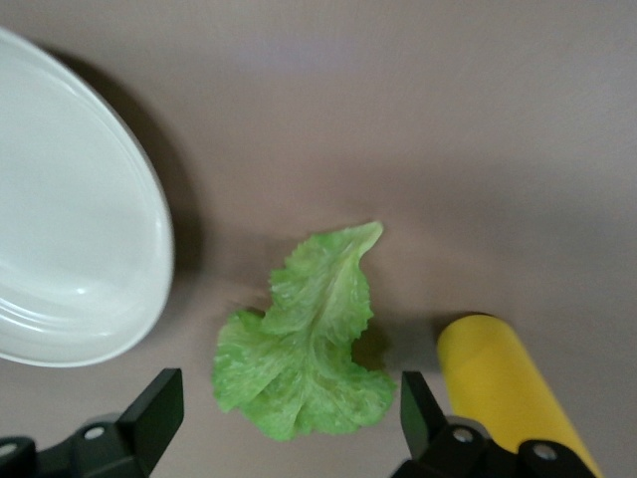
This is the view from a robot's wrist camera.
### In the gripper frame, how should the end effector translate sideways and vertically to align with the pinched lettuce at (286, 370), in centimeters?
1.1 centimeters left and 3.7 centimeters down.

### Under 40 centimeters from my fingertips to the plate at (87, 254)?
Yes.

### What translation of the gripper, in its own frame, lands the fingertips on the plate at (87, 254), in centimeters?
13.9 centimeters left, 4.1 centimeters up and 8.9 centimeters forward.

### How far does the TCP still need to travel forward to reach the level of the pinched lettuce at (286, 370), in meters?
0.087 meters.

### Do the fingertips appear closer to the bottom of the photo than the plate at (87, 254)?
Yes.

